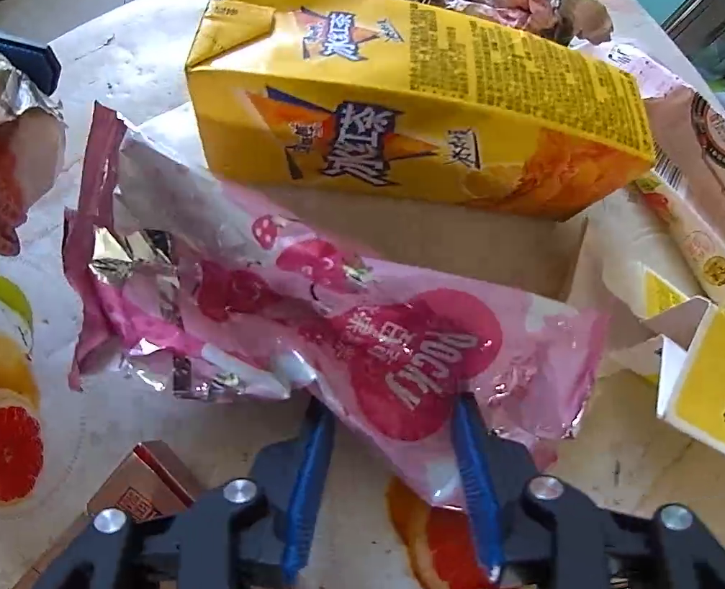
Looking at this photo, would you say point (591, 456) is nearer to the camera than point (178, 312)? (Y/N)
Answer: N
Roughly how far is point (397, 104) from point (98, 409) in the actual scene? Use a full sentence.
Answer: In the real scene, point (397, 104) and point (98, 409) are separated by 12.3 cm, point to point.
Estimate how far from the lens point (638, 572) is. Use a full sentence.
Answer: Point (638, 572) is at a depth of 5.8 cm.
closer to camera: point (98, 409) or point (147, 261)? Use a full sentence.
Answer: Between point (98, 409) and point (147, 261), the one more in the foreground is point (147, 261).
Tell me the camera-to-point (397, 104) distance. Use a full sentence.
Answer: Relative to the camera, point (397, 104) sits at a depth of 9.9 cm.
